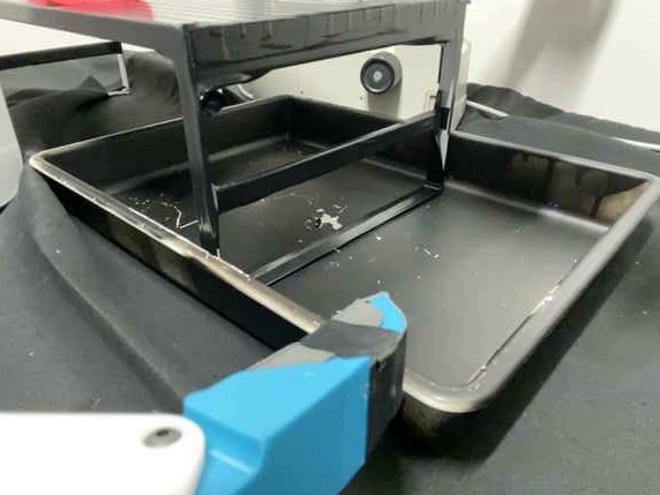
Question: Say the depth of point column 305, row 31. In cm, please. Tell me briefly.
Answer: I'd say 27.4 centimetres.

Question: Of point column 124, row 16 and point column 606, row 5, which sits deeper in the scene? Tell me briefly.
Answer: My answer is point column 606, row 5.

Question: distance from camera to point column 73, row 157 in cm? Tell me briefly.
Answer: The depth is 41.3 centimetres.

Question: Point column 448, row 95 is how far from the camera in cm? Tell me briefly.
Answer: 41.7 centimetres from the camera.

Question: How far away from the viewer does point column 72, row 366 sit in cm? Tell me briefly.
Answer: Its depth is about 25.8 centimetres.

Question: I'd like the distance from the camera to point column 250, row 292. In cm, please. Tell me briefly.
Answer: Depth: 24.5 centimetres.

